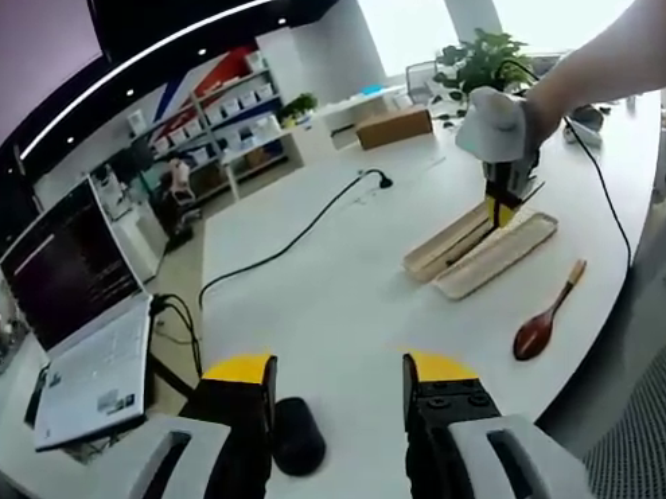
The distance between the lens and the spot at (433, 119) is 1012 mm.
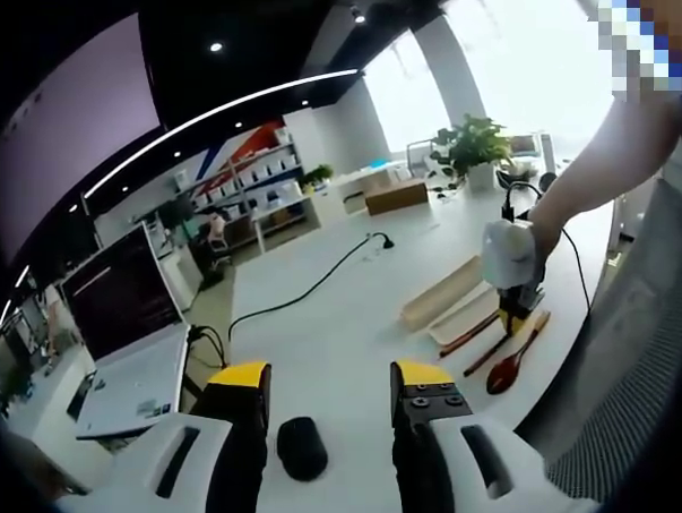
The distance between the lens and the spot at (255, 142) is 4729 mm.
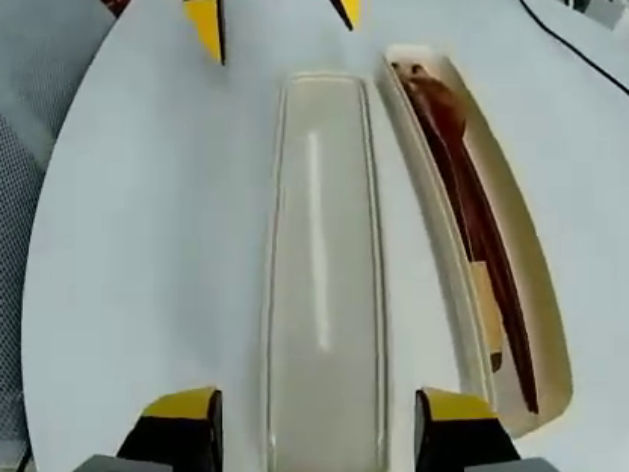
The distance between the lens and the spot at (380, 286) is 145 mm.
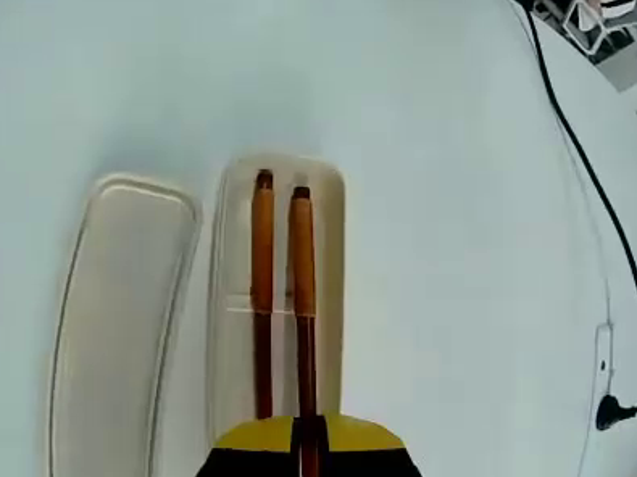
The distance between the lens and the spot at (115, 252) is 130 mm.
